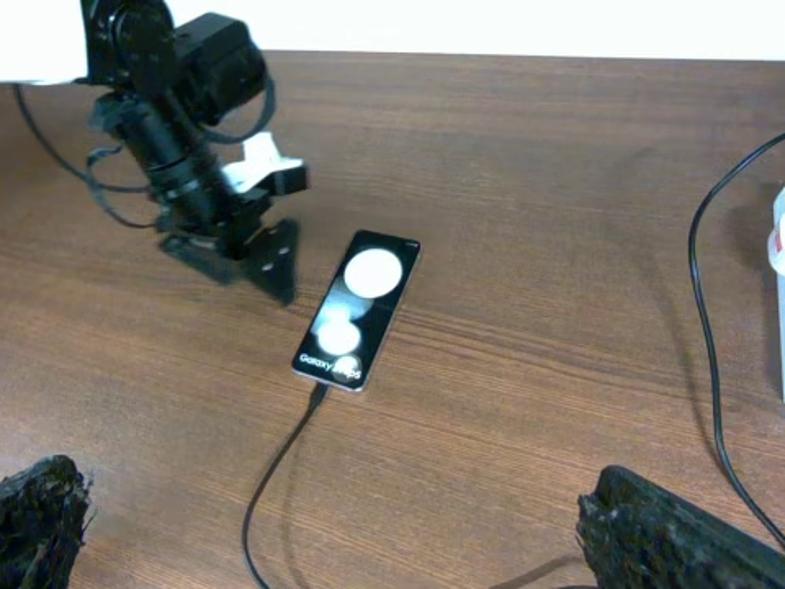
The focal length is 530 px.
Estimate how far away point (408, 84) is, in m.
0.68
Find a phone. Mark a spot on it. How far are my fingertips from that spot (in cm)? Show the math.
Where the fingertips would meet: at (339, 487), depth: about 9.5 cm
Phone: at (350, 324), depth: about 49.2 cm
Ahead = object depth - fingertip depth = 49.2 - 9.5 = 39.7 cm
Right of the fingertips: about 1.0 cm
Down from the fingertips: about -0.5 cm
Distance = sqrt(ahead^2 + right^2 + down^2) = sqrt(39.7^2 + 1.0^2 + (-0.5)^2) = 39.7 cm
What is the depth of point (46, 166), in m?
0.74
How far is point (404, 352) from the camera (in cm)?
47.0
